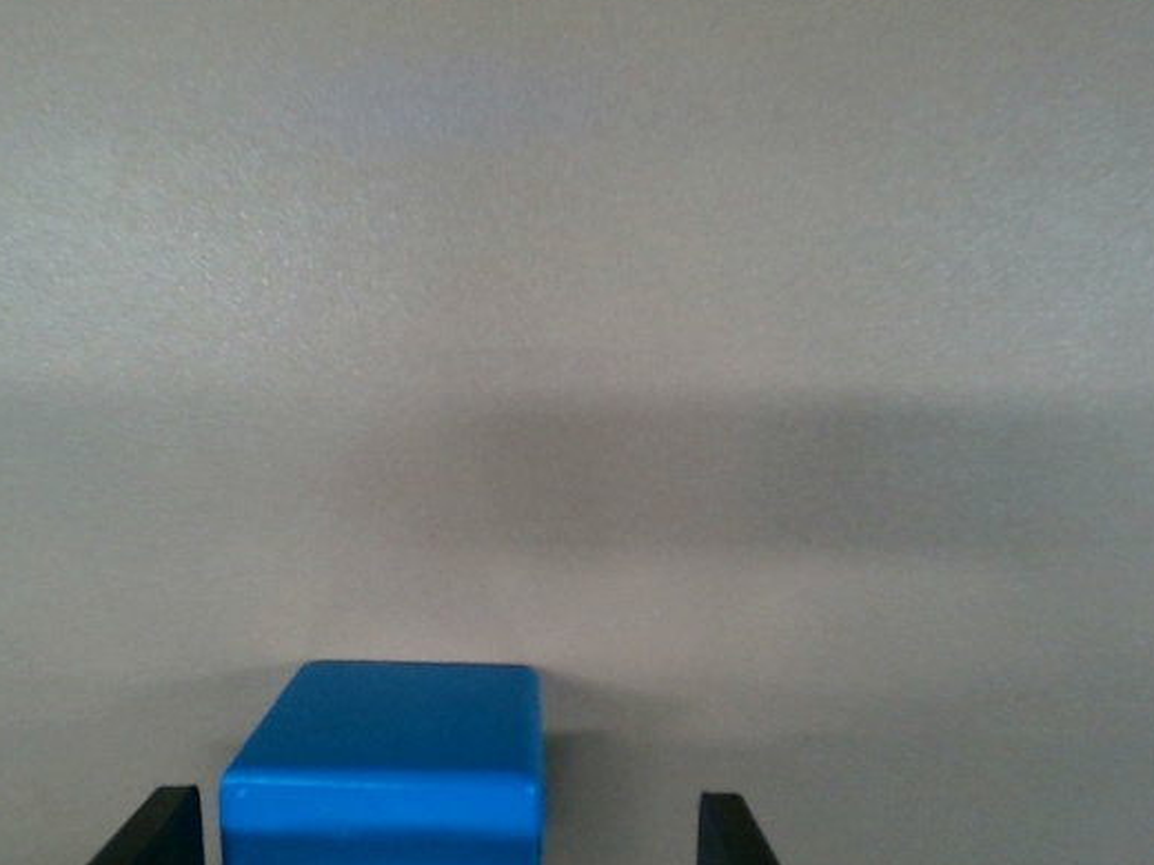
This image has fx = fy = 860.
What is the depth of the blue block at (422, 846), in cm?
12.8
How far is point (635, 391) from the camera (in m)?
0.164
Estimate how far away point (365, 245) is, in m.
0.160
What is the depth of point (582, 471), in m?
0.167
